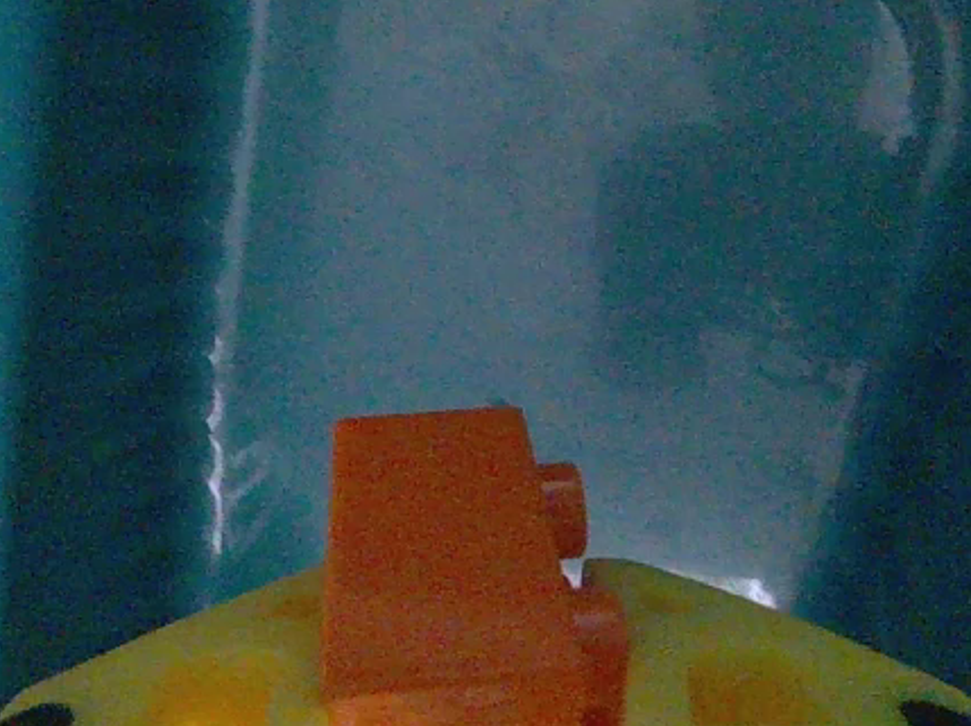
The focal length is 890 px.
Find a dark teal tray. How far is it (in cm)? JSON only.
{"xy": [698, 98], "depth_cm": 15.3}
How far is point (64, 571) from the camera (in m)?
0.175
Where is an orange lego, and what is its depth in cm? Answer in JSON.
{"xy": [471, 670], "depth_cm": 6.8}
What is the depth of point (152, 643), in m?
0.072
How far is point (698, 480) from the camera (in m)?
0.172
